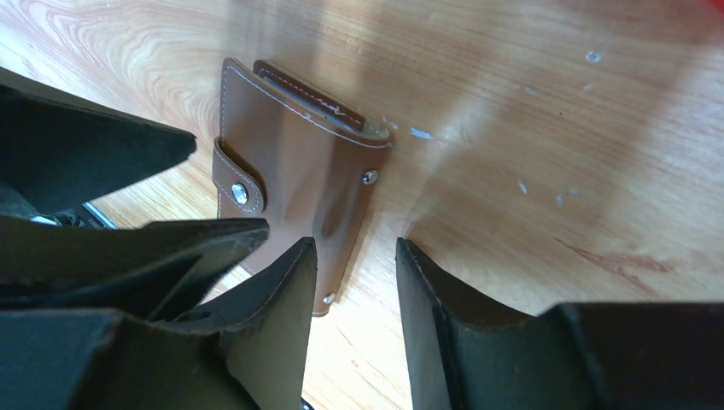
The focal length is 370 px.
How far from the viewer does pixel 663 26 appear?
0.274ft

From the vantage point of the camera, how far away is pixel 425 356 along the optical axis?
3.30 inches

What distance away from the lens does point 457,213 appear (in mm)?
132

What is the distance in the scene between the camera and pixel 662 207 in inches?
3.79

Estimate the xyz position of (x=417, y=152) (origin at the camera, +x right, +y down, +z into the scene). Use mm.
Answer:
(21, -18, 132)

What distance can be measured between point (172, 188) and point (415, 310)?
0.211 meters

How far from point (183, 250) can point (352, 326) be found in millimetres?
108

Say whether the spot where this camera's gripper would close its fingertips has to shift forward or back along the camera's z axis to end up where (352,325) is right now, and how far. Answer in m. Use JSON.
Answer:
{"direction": "forward", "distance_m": 0.042}

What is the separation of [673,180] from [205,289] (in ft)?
0.501

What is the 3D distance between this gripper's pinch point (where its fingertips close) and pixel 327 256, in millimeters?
18

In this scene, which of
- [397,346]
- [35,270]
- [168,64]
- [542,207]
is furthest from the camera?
[168,64]

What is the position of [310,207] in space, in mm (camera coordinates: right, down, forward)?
(-20, 2, 153)

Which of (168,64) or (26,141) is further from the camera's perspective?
(168,64)

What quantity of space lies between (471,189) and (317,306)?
10.0cm

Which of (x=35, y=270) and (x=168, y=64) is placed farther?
(x=168, y=64)

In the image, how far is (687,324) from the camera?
33mm

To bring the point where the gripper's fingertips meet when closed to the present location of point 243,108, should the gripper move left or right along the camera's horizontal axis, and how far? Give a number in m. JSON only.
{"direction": "left", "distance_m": 0.041}

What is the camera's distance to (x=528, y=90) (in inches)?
4.10

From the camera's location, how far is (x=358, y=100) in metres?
0.139

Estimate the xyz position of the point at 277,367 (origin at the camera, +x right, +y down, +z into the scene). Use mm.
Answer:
(-17, 35, 77)

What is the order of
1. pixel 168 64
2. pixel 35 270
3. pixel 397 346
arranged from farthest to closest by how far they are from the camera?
1. pixel 168 64
2. pixel 397 346
3. pixel 35 270

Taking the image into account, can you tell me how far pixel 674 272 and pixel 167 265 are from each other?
143mm

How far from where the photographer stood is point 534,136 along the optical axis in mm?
108

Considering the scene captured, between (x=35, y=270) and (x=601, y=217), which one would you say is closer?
(x=35, y=270)

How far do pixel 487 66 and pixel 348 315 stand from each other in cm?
13.6

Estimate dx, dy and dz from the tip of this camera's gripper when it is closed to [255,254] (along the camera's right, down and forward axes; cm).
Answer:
(-4.6, 0.8, 3.8)

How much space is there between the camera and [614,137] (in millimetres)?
97
